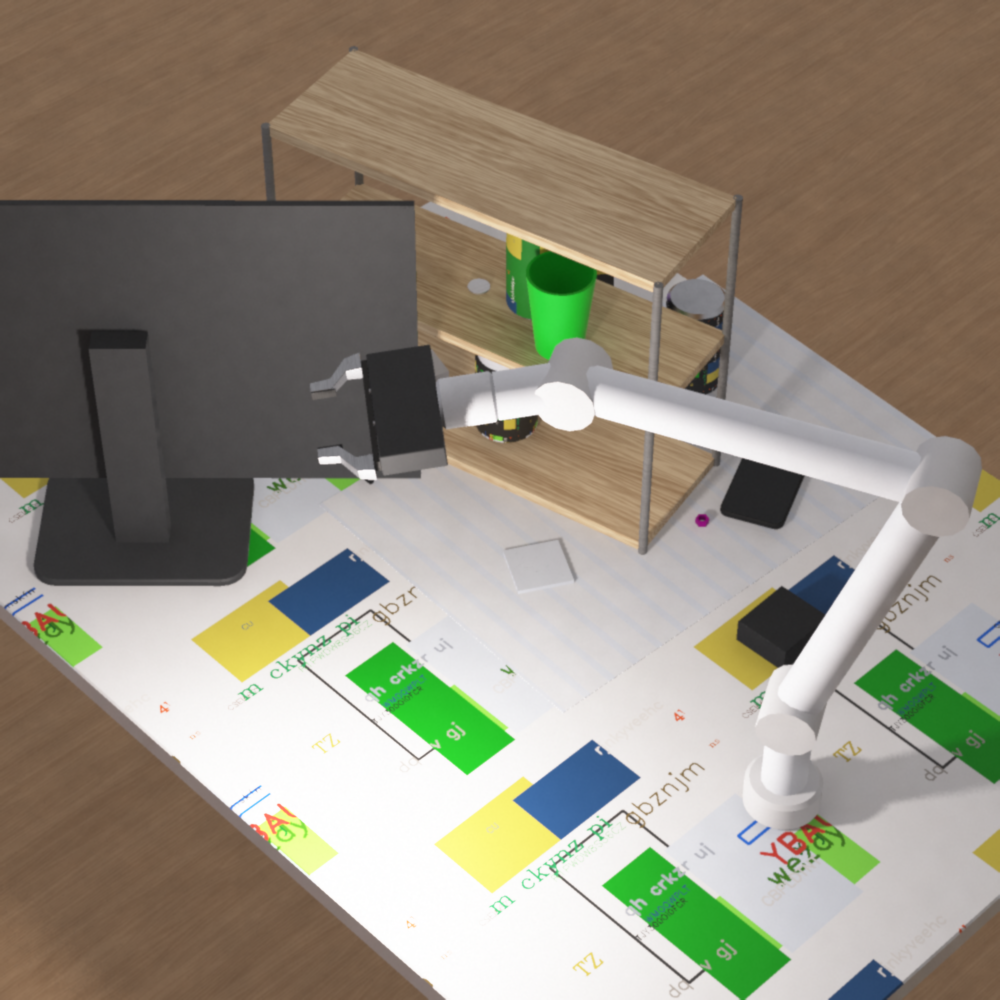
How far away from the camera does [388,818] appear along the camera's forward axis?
99.80 inches

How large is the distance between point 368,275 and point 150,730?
19.42 inches

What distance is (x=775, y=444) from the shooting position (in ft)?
7.418

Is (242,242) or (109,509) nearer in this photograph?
(242,242)

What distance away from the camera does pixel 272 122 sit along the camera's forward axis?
8.858 feet

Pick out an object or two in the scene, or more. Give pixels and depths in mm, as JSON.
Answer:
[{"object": "monitor", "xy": [186, 368], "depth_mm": 2639}, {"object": "box", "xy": [779, 627], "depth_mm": 2670}]

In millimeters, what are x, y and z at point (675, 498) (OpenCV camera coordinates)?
(185, -2, 2821)

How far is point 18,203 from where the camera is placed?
2.493m

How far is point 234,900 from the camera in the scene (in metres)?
3.267

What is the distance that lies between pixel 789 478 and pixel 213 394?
2.059 feet

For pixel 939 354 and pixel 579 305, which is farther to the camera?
pixel 939 354

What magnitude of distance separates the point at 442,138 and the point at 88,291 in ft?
1.286

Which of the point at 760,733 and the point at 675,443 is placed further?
the point at 675,443

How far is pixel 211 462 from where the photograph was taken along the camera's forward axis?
273.1 centimetres

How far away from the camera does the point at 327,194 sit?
166.80 inches

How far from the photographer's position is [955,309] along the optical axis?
4046 mm

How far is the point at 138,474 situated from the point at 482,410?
0.494 metres

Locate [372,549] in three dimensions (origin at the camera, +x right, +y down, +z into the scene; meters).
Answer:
(-0.133, 0.052, 2.783)
